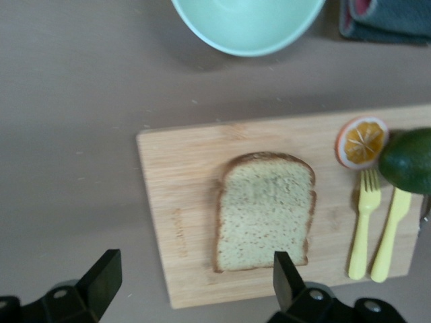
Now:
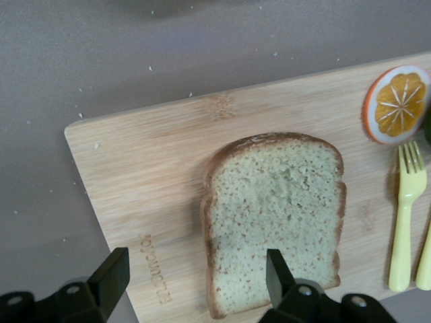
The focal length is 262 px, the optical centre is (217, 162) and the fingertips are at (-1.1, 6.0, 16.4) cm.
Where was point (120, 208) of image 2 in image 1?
[163, 188]
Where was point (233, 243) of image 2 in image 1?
[233, 221]
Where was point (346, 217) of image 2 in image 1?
[317, 216]
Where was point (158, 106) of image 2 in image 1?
[196, 126]
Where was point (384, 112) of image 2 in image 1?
[351, 146]
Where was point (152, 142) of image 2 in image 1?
[190, 149]
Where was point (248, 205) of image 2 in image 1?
[246, 197]
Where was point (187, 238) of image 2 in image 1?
[204, 214]
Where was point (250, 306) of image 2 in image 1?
[240, 268]
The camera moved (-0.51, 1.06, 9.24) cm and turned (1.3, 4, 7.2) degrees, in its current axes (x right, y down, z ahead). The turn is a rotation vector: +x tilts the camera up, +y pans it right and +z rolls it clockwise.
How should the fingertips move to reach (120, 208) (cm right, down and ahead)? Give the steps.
Match in image 1: (163, 188)
Lens distortion: small
With the camera's turn undone = (163, 188) rotated by (-1.3, -4, -7.2) degrees = (148, 202)
Disparity in x = 148 - 120 = 28 px
Pixels from centre = 148 - 217 = -69 px
Depth = (focal length · move right - pixels from centre · move ahead) / disparity = (262 · (-0.51) - (-69) · 9.24) / 28 = (-133.62 - (-637.56)) / 28 = 503.94 / 28 = 18.0 cm
Right of the camera = (x - centre x) · depth / focal length = (120 - 217) · 18.0 / 262 = -6.7 cm
Down from the camera = (y - centre y) · depth / focal length = (208 - 162) · 18.0 / 262 = 3.2 cm
From the fingertips = (right, down, depth) - fingertips = (-6.7, 3.2, 18.0) - (-1.1, 6.0, 16.4) = (-5.6, -2.8, 1.6) cm
If I closed now, would that point be between the fingertips? no
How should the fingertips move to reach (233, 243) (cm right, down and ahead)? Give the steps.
Match in image 1: (233, 221)
Lens distortion: small
With the camera's turn undone = (233, 221) rotated by (-1.3, -4, -7.2) degrees = (222, 226)
Disparity in y = 226 - 243 = -17 px
Pixels from centre = 226 - 162 = 64 px
Depth = (focal length · move down - pixels from centre · move ahead) / disparity = (262 · 1.06 - 64 · 9.24) / (-17) = (277.72 - 591.36) / (-17) = -313.64 / (-17) = 18.4 cm
Right of the camera = (x - centre x) · depth / focal length = (233 - 217) · 18.4 / 262 = 1.1 cm
Down from the camera = (y - centre y) · depth / focal length = (243 - 162) · 18.4 / 262 = 5.7 cm
From the fingertips = (right, down, depth) - fingertips = (1.1, 5.7, 18.4) - (-1.1, 6.0, 16.4) = (2.2, -0.3, 2.0) cm
If I closed now, would that point be between the fingertips? no
